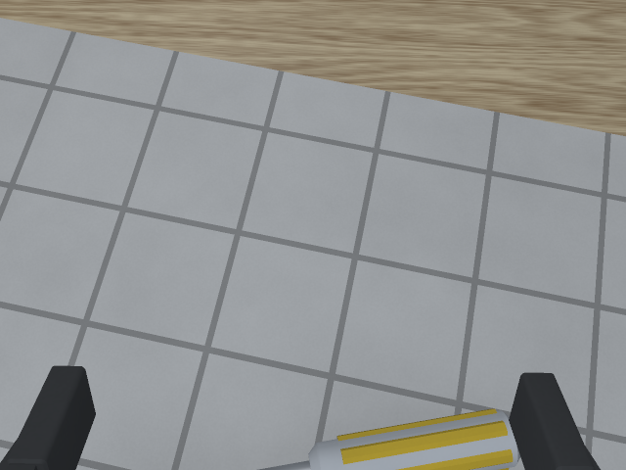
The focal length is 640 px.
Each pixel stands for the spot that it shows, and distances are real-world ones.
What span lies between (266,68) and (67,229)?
0.338ft

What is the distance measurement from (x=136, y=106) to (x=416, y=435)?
6.47 inches

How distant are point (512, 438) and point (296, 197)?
0.113 metres

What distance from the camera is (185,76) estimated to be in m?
0.263

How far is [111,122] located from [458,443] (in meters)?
0.175

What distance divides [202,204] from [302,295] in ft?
0.171

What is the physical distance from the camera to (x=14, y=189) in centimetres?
24.5

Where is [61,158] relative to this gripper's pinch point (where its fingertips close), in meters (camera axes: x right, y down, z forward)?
(-0.096, -0.062, 0.119)

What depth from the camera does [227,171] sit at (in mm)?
249

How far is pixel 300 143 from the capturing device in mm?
254

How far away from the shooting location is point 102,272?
0.235 metres

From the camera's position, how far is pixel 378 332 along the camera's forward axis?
229mm

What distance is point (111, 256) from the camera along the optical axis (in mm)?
237

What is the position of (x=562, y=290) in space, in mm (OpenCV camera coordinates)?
(91, 20, 235)

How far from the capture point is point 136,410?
219mm

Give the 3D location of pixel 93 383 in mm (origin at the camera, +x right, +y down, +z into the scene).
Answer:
(-76, 51, 221)

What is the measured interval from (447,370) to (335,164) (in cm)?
8.8

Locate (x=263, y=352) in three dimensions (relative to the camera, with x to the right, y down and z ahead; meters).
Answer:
(-0.017, 0.041, 0.226)

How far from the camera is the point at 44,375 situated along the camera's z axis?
8.74 inches
